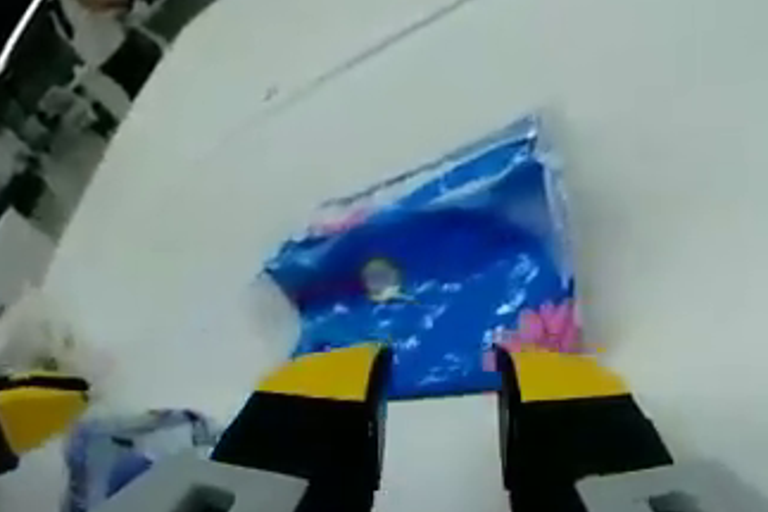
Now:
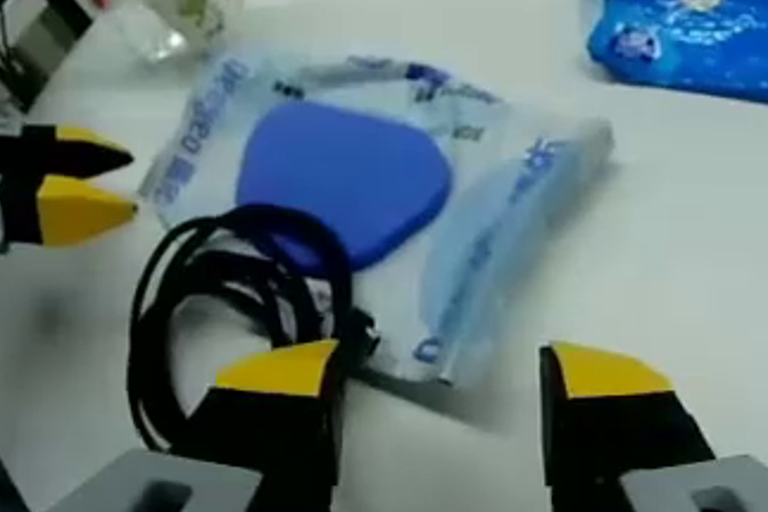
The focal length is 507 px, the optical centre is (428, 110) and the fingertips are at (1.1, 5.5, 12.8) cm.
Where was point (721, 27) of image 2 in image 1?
[415, 309]
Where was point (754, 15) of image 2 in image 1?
[444, 279]
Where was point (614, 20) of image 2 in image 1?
[310, 340]
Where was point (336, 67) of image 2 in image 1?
[140, 422]
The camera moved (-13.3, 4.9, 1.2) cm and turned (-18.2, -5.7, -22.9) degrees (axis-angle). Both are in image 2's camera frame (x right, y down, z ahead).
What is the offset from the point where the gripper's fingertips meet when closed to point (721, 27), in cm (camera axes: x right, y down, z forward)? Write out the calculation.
Match in image 1: (415, 309)
Lens distortion: too large to triangulate
Estimated depth ≈ 18.8 cm
Right of the camera ≈ 12.5 cm
Down from the camera ≈ -3.6 cm
Offset = (right, down, depth) - fingertips = (12.5, -3.6, 18.8) - (1.1, 5.5, 12.8) = (11.4, -9.1, 6.0) cm
Between the fingers? no
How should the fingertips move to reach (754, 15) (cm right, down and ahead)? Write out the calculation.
Match in image 1: (444, 279)
Lens distortion: too large to triangulate
Estimated depth ≈ 18.3 cm
Right of the camera ≈ 14.0 cm
Down from the camera ≈ -4.1 cm
Offset = (right, down, depth) - fingertips = (14.0, -4.1, 18.3) - (1.1, 5.5, 12.8) = (12.9, -9.6, 5.5) cm
Between the fingers? no
